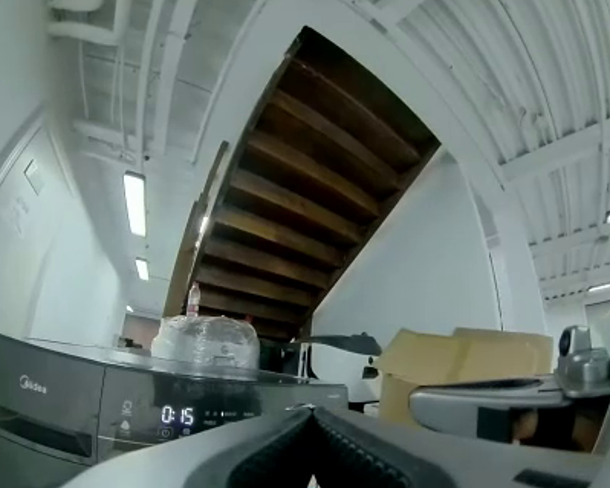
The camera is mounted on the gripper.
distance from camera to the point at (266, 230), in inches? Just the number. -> 68.0
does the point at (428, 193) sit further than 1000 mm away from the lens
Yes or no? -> Yes.
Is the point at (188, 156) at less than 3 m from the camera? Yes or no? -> Yes.
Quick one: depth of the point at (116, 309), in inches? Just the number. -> 139.0
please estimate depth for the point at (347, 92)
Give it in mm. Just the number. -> 1352
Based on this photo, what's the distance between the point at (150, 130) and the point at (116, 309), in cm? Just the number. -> 373.2
